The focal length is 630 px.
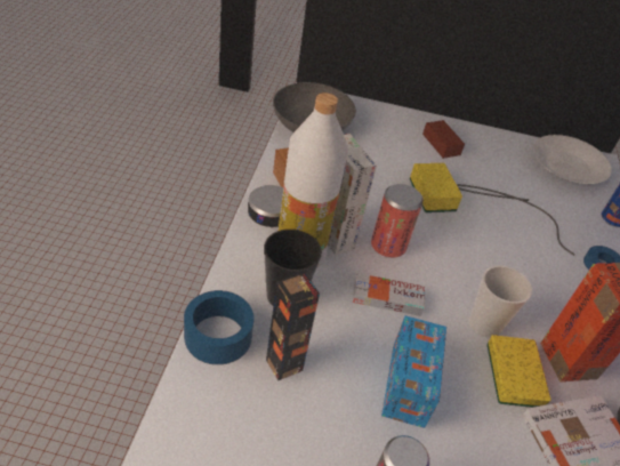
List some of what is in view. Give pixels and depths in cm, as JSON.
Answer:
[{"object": "box", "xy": [415, 372], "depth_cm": 85.3}, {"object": "cup", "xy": [494, 308], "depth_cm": 95.5}, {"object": "sponge", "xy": [517, 371], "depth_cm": 94.1}]

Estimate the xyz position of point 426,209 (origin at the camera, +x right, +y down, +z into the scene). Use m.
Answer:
(0.223, -0.045, 1.206)

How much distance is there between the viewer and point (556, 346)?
3.197 ft

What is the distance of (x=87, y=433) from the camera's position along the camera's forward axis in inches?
66.02

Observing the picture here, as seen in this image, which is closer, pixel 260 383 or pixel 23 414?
pixel 260 383

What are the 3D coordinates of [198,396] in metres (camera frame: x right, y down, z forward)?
(-0.157, 0.229, 0.869)

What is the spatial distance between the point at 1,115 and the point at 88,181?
569 millimetres

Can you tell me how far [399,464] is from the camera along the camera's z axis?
0.694 metres

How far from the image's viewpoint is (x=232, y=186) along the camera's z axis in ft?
8.116

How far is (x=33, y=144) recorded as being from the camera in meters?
2.501

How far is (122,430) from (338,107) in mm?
1046

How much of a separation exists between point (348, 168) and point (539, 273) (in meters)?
0.421

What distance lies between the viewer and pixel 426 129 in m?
1.382

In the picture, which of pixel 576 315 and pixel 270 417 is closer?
pixel 270 417

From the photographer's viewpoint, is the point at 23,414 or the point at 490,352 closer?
the point at 490,352

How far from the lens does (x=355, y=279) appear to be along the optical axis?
41.72 inches

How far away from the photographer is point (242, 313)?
93.4cm

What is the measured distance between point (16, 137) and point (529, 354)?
7.375 ft
